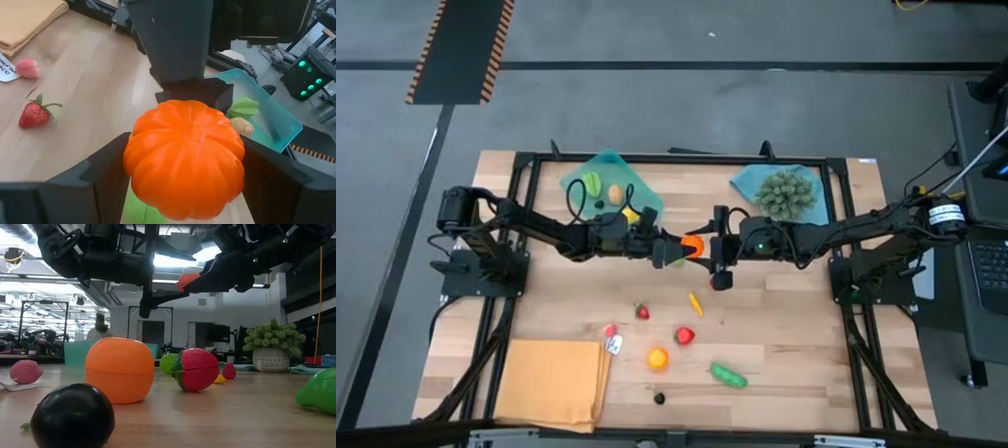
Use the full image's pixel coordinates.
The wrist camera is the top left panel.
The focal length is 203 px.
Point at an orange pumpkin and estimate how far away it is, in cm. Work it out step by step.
Location: (185, 158)
Edges: (123, 158), (242, 161)
Apparent size = √((242 - 123)² + (161 - 158)²) = 119 px
Real size ≈ 4.8 cm
Depth = focal length · real size / apparent size = 203 · 4.8 / 119 = 8.2 cm
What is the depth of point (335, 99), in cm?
281.0
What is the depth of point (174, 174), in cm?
7.6
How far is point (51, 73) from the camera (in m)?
0.328
